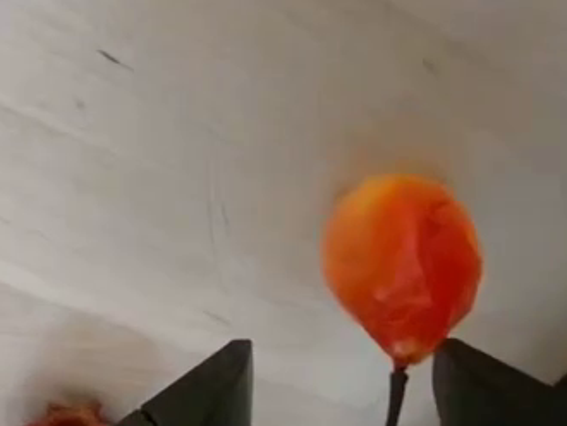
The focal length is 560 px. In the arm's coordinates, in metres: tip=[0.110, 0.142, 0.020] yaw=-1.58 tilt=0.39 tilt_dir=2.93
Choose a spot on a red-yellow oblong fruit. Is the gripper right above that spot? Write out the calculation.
Red-yellow oblong fruit: at (401, 248)
Going straight down, the gripper lands at: (343, 282)
Gap right in the picture ≈ 0.008 m
Gap up in the picture ≈ 0.026 m
Picture right, in the arm's axes = (cos(yaw), sin(yaw)) = (cos(-1.58), sin(-1.58)) = (-0.009, -1.000)
Picture up, in the arm's axes = (-sin(yaw), cos(yaw)) = (1.000, -0.009)
Move = gap right * picture right + gap up * picture up = 0.008 * (-0.009, -1.000) + 0.026 * (1.000, -0.009) = (0.026, -0.008) m
Target = tip + move = (0.110, 0.142) + (0.026, -0.008) = (0.136, 0.134) m
Distance to move = sqrt(0.026^2 + (-0.008)^2) = 0.027 m
Lined up (within 0.02 m)? 0.027 >= 0.02, so no
